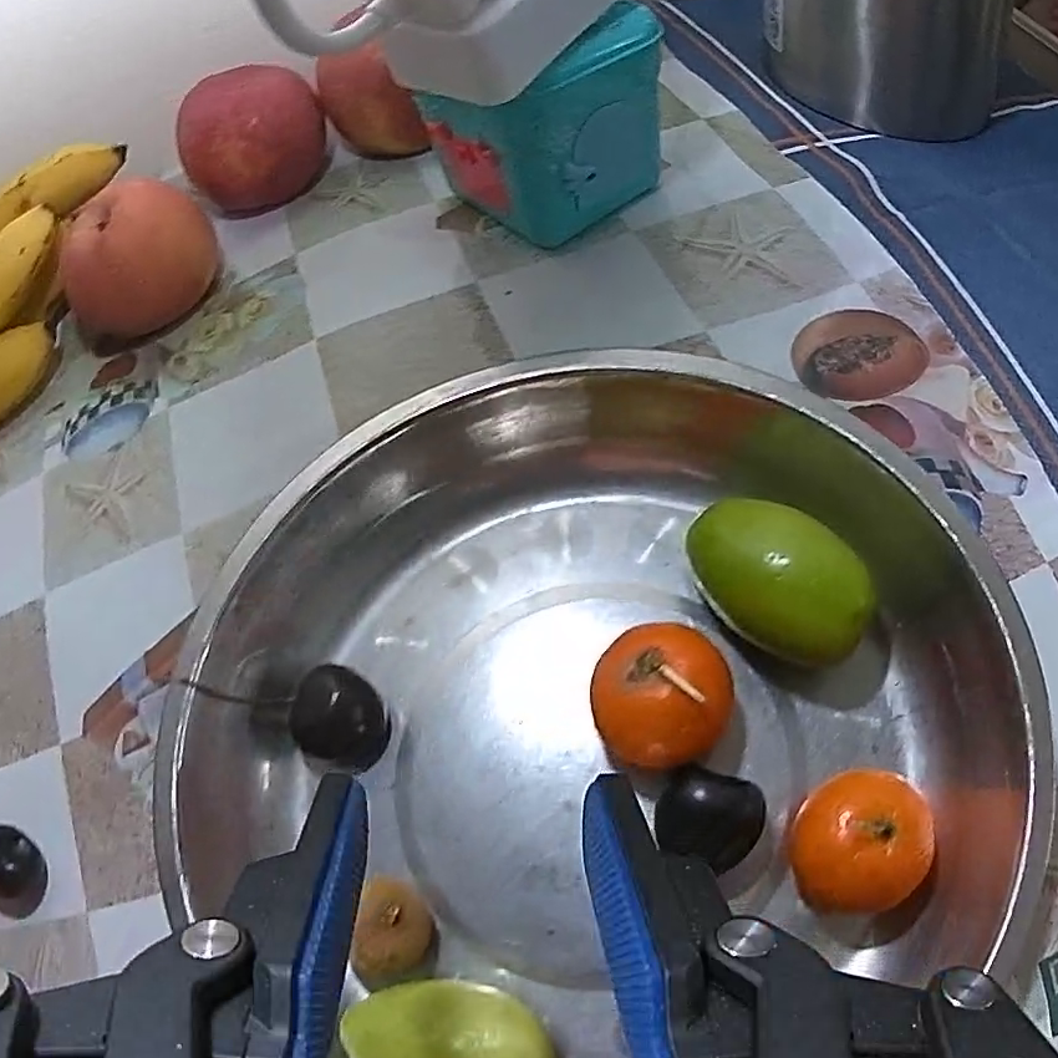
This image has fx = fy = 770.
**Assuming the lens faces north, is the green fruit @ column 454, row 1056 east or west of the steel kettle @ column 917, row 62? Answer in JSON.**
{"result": "west"}

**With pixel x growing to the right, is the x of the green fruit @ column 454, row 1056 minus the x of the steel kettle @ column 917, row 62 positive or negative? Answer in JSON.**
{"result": "negative"}

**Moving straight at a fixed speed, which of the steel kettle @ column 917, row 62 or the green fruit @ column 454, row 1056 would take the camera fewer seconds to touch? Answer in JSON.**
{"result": "the green fruit"}

